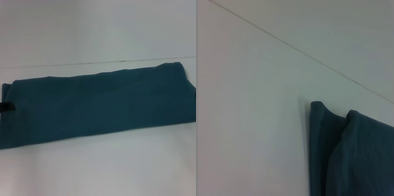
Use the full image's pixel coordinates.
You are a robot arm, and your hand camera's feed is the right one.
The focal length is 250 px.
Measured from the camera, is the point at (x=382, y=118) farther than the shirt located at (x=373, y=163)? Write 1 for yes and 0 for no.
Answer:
1
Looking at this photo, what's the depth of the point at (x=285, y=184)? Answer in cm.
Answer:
Roughly 20.4 centimetres.
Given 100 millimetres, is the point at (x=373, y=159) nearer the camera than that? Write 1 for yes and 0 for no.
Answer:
0
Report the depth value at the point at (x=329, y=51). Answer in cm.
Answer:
Roughly 36.0 centimetres.
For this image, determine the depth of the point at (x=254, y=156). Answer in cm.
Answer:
Roughly 20.3 centimetres.
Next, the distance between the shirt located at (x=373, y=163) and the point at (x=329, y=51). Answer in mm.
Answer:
Roughly 170 millimetres.
